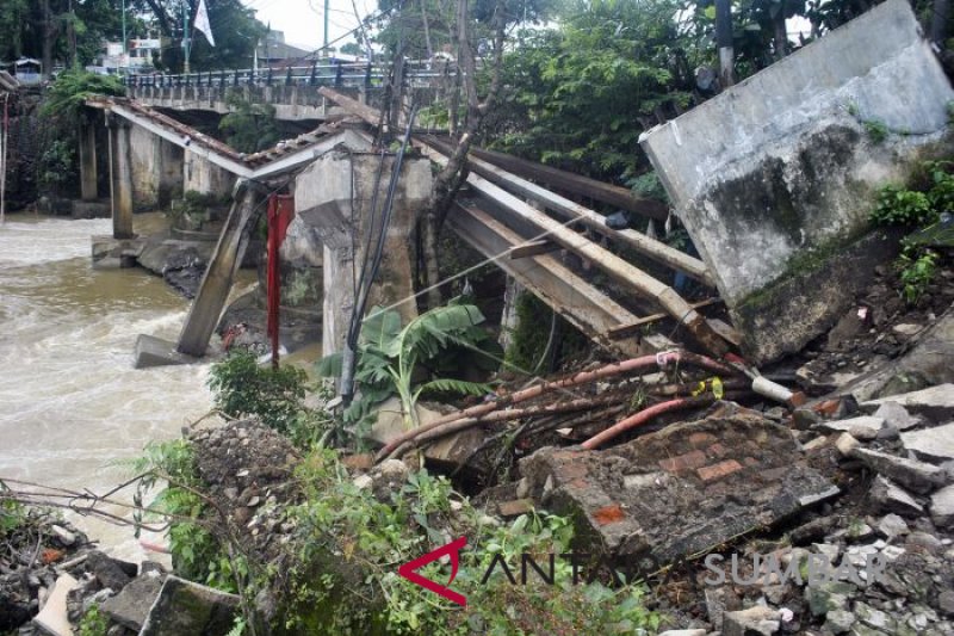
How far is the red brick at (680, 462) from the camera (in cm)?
393.0
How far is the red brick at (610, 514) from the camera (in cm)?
335.0
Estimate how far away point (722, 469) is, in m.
3.857
